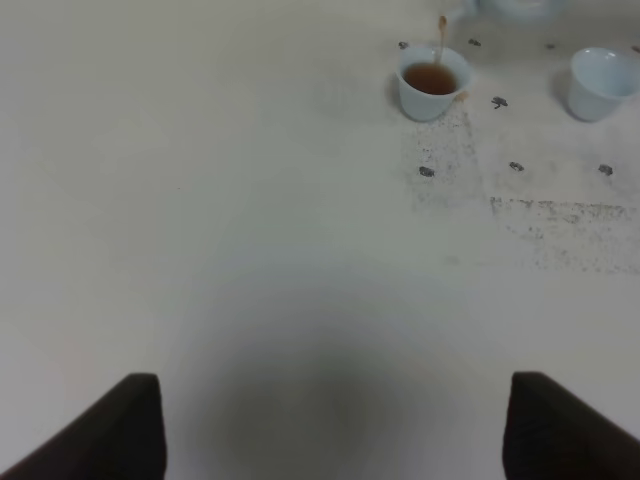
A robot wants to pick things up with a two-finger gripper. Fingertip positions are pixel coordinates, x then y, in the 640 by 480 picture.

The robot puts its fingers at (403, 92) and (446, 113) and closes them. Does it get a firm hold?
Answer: No

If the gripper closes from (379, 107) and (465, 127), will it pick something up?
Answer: Yes

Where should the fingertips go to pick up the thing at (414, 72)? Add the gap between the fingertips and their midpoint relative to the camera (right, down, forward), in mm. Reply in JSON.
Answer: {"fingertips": [[378, 84], [475, 108]], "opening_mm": 79, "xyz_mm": [80, -117, 482]}

